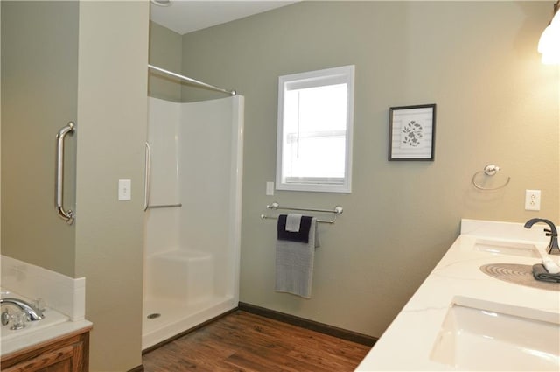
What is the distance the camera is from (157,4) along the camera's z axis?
275 cm

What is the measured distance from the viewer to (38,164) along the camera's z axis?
5.83 feet

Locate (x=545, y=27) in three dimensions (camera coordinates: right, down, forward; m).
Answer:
(1.46, -0.87, 1.83)

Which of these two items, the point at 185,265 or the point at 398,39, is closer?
the point at 398,39

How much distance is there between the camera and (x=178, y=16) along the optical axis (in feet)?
9.70

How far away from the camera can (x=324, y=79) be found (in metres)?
2.55

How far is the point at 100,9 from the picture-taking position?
1.65 metres

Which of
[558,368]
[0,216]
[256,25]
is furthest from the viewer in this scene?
[256,25]

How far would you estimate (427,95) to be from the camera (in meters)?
2.15

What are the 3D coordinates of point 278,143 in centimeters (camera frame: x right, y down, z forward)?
(-1, -34, 273)

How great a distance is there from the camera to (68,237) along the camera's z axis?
1.63 metres

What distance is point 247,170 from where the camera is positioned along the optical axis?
9.61 ft

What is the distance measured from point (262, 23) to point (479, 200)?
217 cm

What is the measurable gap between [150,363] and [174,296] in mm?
868

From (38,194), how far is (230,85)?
1775 millimetres

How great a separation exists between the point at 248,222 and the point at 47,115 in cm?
167

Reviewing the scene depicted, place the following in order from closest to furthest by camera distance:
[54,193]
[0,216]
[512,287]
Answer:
[512,287]
[54,193]
[0,216]

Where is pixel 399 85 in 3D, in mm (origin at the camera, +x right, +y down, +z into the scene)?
(806, -679, 2244)

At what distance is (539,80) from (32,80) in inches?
110

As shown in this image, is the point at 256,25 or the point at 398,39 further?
the point at 256,25

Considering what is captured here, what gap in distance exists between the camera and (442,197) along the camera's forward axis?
83.2 inches

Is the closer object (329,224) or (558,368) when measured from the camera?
(558,368)

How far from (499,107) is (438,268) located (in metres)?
1.21
